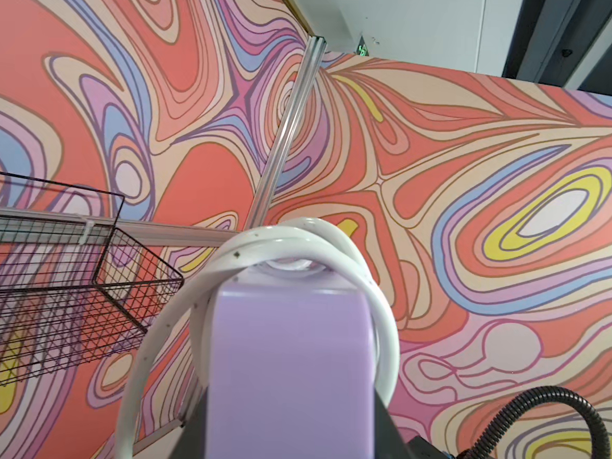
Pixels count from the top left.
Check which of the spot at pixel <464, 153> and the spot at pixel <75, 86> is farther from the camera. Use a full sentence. Between the spot at pixel <464, 153> and the spot at pixel <75, 86>, the greater distance from the camera belongs to the spot at pixel <464, 153>.
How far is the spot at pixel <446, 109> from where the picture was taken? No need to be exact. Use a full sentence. The spot at pixel <446, 109> appears at a camera distance of 733 millimeters.
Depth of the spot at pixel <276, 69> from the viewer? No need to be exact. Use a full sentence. The camera sees the spot at pixel <276, 69> at a depth of 772 millimeters.
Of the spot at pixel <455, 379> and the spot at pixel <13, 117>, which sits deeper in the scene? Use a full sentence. Of the spot at pixel <455, 379> and the spot at pixel <13, 117>, the more distant from the viewpoint is the spot at pixel <455, 379>.
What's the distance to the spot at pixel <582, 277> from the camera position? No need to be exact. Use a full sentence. In this image, the depth of the spot at pixel <582, 277> is roughly 648 millimeters.
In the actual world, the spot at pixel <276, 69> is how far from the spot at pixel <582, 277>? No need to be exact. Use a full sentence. The straight-line distance between the spot at pixel <276, 69> and the spot at pixel <582, 277> is 700 millimeters.
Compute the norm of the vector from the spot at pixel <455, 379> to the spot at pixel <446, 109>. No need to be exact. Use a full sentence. The direct distance between the spot at pixel <455, 379> and the spot at pixel <446, 109> works out to 501 millimeters.
